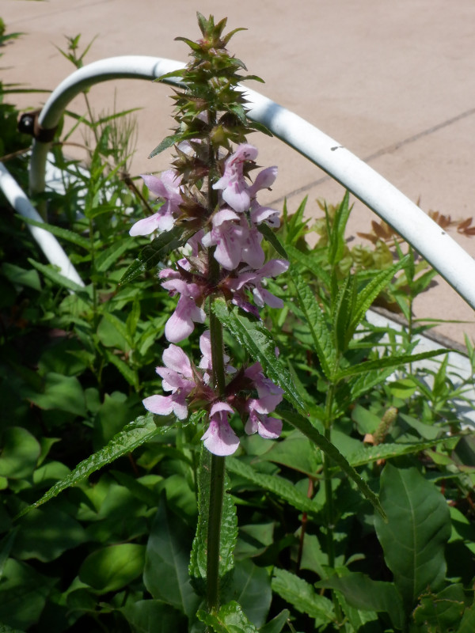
The vector from the narrow lance-shaped leaf at 107,454 to the hairy green stem at 216,476 has a length of 3.0 centimeters.
The depth of the pink flower at 172,384 is 24.0 centimeters.
The true length of the pink flower at 172,384, not its pixel size, is 1.6 centimeters.
